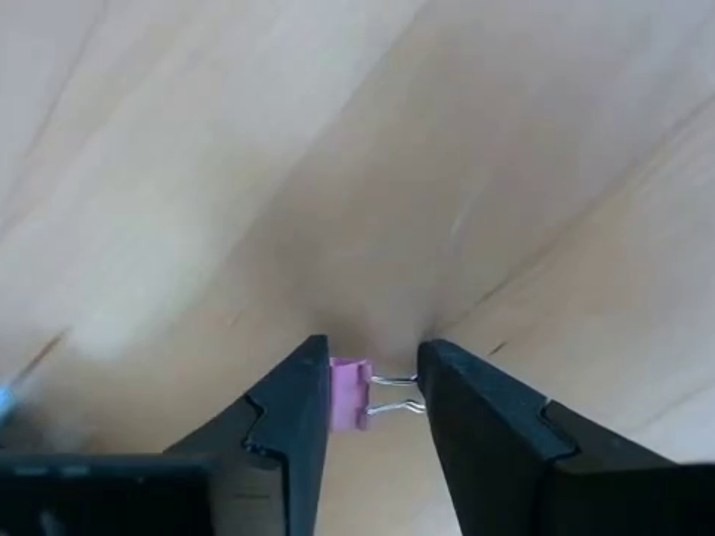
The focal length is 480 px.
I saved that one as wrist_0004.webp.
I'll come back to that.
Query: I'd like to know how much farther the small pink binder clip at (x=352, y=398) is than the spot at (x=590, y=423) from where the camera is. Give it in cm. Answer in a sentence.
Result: The small pink binder clip at (x=352, y=398) is farther by 4.1 centimeters.
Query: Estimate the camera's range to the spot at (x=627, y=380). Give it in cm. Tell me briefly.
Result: Somewhere near 10.5 centimeters.
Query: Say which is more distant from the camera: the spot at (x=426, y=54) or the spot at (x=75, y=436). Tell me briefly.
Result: the spot at (x=75, y=436)
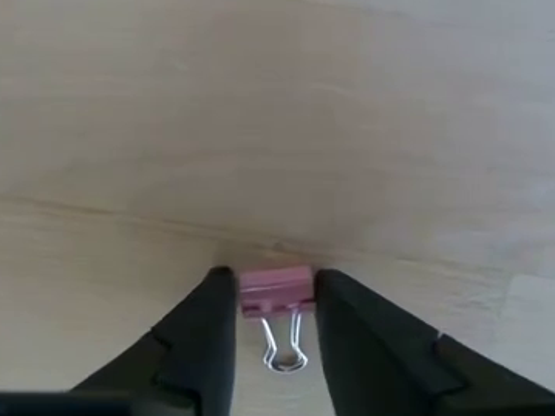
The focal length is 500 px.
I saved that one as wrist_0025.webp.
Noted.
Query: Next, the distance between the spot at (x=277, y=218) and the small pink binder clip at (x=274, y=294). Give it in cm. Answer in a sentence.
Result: They're about 1.5 centimeters apart.
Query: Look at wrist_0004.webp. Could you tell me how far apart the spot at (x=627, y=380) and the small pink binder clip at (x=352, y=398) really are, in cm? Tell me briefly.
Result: Approximately 5.8 centimeters.
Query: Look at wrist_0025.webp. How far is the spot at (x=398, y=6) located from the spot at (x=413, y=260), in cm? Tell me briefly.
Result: Straight line: 4.8 centimeters.
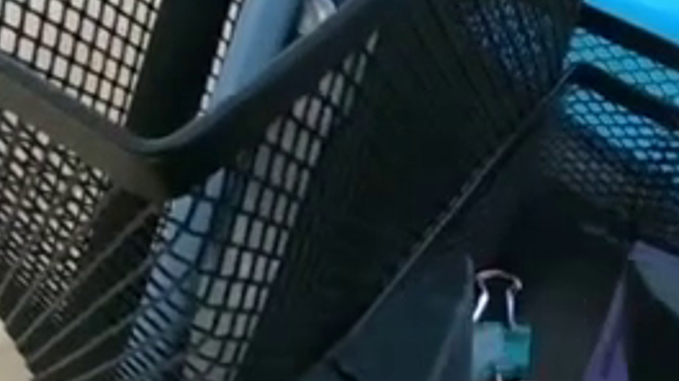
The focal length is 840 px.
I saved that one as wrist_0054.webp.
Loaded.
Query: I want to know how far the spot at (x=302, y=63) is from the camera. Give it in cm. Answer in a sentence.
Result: I'd say 7.7 centimeters.
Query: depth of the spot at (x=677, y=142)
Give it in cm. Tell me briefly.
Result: Around 16.6 centimeters.
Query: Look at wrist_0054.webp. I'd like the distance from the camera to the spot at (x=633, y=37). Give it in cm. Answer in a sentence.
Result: It's 16.1 centimeters away.
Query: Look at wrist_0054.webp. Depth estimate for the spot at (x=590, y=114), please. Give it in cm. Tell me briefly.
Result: 17.8 centimeters from the camera.
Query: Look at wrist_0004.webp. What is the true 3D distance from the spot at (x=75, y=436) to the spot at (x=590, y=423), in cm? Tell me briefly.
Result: Roughly 12.1 centimeters.
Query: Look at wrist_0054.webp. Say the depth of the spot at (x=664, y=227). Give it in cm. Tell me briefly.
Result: Roughly 17.7 centimeters.
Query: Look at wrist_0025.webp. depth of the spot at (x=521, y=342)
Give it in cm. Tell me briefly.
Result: Close to 11.1 centimeters.
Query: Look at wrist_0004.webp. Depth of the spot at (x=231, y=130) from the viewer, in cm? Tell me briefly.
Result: Around 9.0 centimeters.
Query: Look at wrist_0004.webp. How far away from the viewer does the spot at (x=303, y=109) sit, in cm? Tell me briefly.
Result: About 8.9 centimeters from the camera.
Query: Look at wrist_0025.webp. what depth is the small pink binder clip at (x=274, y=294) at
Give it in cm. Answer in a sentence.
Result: The small pink binder clip at (x=274, y=294) sits about 10.0 centimeters away.
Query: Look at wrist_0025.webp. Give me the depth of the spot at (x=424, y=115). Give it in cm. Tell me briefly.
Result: About 9.5 centimeters from the camera.
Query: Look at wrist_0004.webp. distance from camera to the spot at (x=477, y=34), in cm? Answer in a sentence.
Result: That's 8.4 centimeters.
